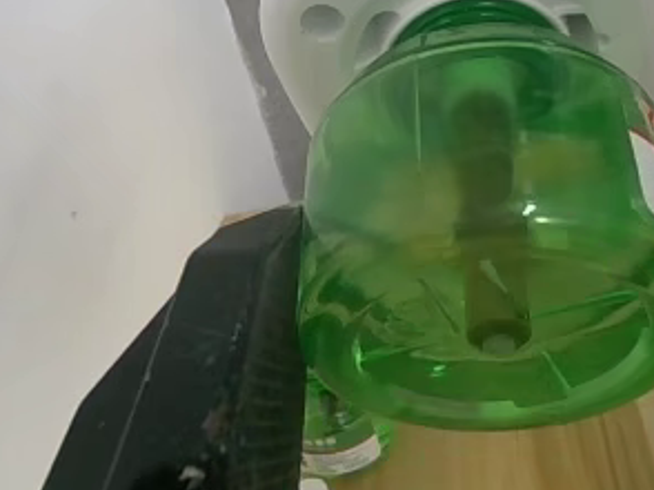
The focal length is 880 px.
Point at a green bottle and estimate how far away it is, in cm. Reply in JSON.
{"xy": [501, 263], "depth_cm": 8.1}
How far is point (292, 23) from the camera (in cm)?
11.5
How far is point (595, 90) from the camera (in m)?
0.091
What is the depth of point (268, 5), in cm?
11.7
